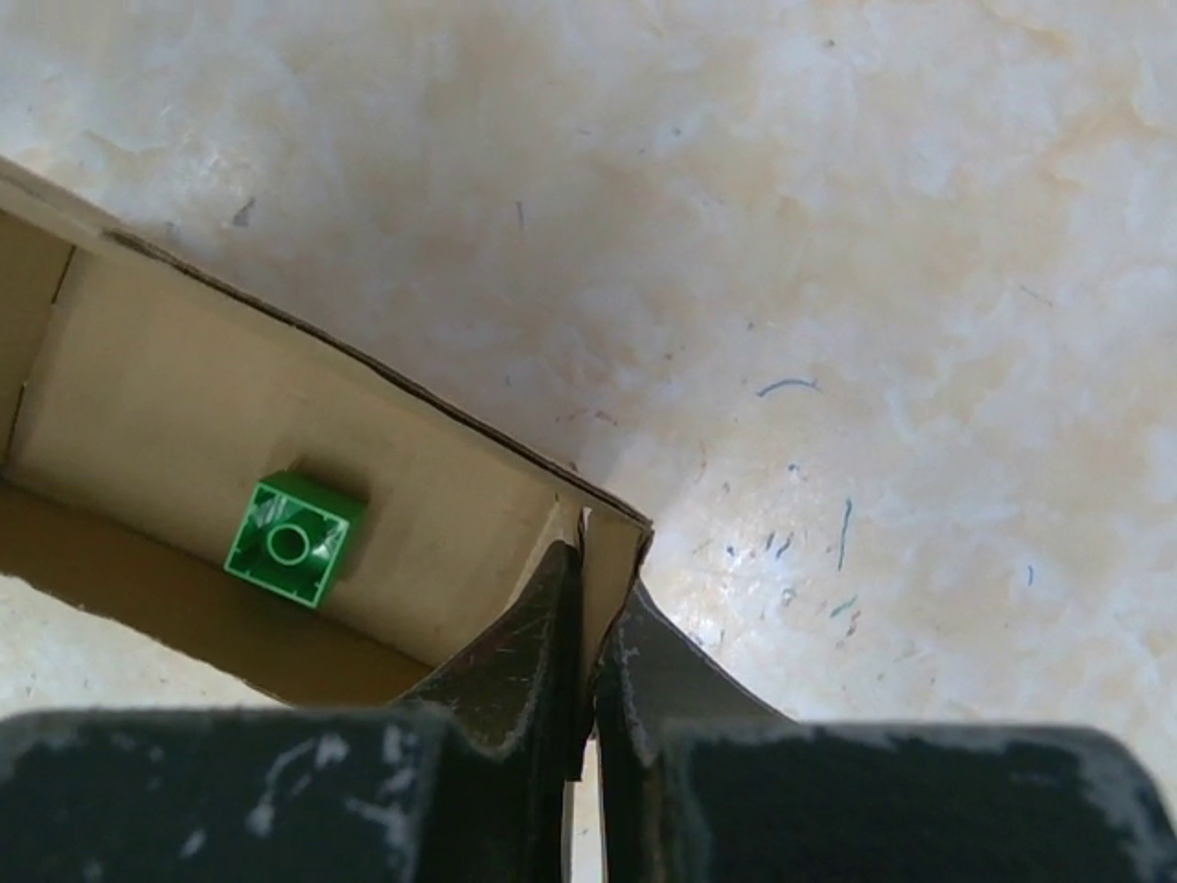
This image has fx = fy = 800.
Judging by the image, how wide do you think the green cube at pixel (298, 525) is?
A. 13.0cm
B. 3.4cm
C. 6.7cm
B.
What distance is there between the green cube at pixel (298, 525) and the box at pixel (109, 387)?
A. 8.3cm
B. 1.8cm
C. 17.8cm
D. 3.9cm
A.
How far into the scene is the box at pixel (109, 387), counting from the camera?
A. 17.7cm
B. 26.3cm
B.
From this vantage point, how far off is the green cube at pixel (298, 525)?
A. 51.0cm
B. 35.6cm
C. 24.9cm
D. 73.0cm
C.
